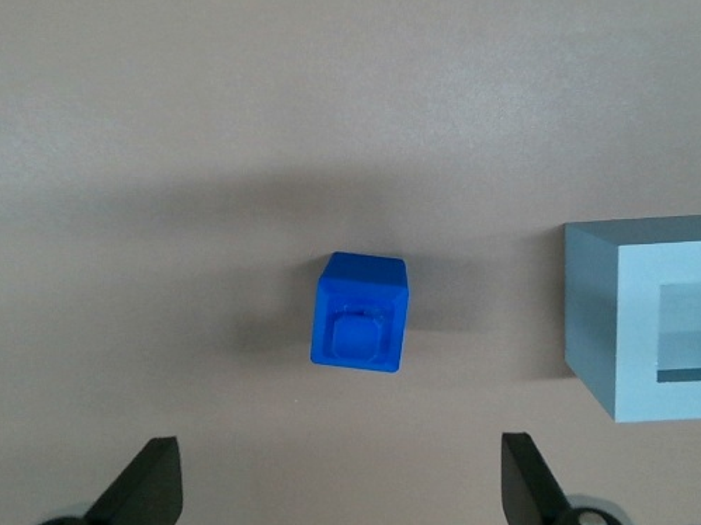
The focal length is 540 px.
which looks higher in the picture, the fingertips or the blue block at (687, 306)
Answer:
the blue block at (687, 306)
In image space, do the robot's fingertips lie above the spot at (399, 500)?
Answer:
yes
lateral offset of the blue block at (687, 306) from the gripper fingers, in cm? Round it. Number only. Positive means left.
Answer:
-16
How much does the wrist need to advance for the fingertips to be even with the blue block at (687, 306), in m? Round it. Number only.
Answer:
0.12
